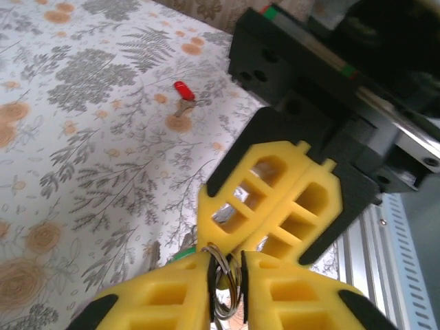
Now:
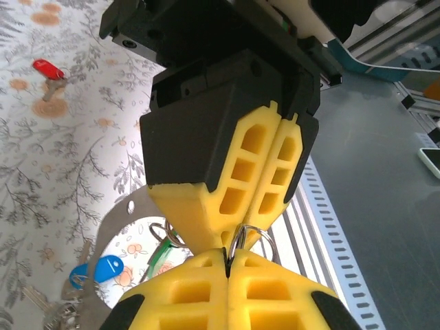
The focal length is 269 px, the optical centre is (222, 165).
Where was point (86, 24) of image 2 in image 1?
[220, 58]
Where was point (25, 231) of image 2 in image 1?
[137, 223]
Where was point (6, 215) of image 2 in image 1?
[127, 205]
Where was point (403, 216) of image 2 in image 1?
out of view
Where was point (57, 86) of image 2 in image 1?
[187, 106]
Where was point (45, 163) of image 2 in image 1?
[164, 170]
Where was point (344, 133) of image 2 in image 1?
out of view
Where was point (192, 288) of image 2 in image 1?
on the gripper
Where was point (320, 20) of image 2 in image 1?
moved
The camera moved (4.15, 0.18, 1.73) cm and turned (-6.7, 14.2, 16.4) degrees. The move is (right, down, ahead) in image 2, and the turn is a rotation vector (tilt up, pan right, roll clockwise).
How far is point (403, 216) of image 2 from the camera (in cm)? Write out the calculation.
In image 1: out of view, so can't triangulate
Depth by eye ≈ 43.1 cm
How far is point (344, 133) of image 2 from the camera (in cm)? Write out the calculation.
In image 1: out of view, so can't triangulate
Depth by eye ≈ 52.4 cm
